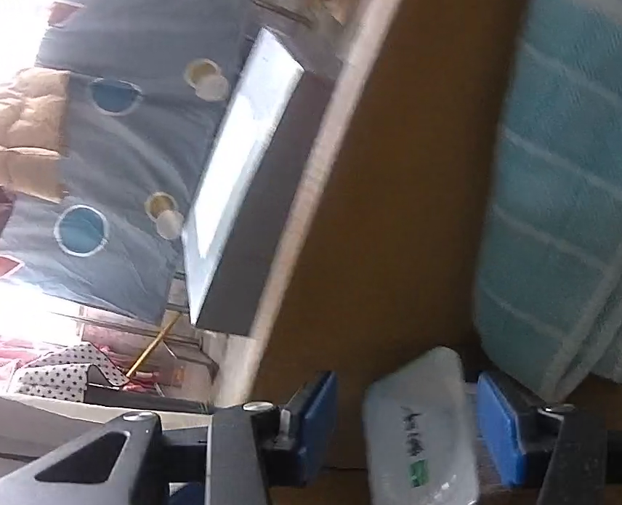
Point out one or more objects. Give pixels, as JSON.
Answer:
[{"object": "blue towel", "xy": [585, 220]}, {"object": "small white packet", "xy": [421, 445]}]

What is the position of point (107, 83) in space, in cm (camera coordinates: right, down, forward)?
(-80.3, -64.1, 193.4)

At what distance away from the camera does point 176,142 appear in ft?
6.895

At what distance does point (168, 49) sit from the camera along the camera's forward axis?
6.532ft

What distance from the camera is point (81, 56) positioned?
6.130ft

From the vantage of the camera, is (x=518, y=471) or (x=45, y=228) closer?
(x=518, y=471)

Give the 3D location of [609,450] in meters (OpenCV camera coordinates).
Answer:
(0.048, 0.033, 0.075)

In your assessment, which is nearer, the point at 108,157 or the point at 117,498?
the point at 117,498

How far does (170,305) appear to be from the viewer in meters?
2.362

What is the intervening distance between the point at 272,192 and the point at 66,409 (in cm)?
73.3

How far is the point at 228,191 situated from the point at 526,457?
1.040m

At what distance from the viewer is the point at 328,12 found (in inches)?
75.25

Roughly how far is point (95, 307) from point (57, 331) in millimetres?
319

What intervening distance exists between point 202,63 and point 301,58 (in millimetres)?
1272

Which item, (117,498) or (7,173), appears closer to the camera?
(117,498)

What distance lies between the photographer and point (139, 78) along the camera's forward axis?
1975mm

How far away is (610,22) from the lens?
143mm

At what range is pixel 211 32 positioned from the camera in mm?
2037
